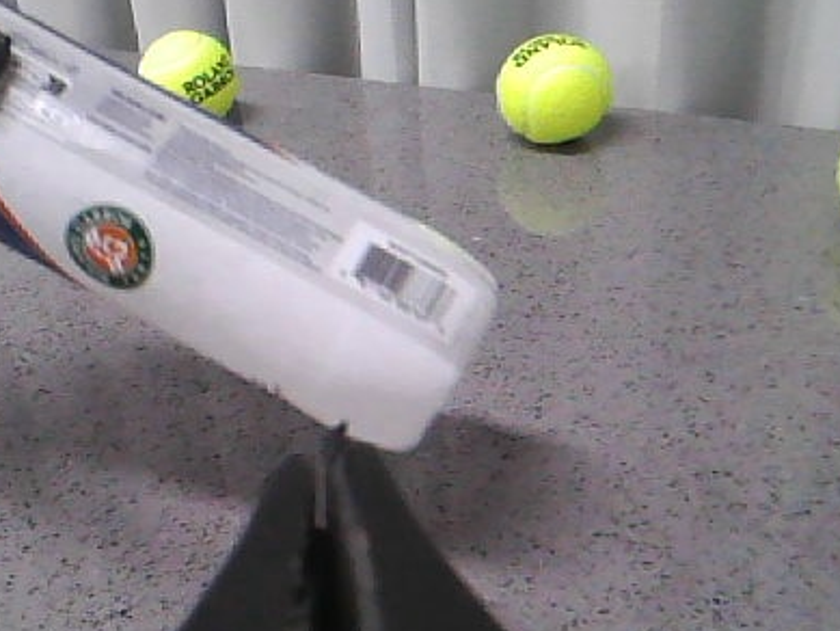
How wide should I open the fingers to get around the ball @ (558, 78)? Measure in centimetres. around 6.7 cm
